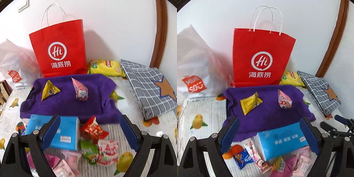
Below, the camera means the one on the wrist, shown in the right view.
distance from the purple cloth seen at column 268, row 113 to the folded grey checked bag seen at column 321, row 91 ... 0.409 m
the pink snack packet seen at column 284, row 102 vs the yellow chip bag seen at column 291, row 79 farther ... The yellow chip bag
depth at the yellow snack packet seen at column 250, row 103 ... 0.309 m
the folded grey checked bag seen at column 321, row 91 z-depth ... 0.502 m
the blue tissue pack seen at column 281, row 138 camera depth ... 0.210 m
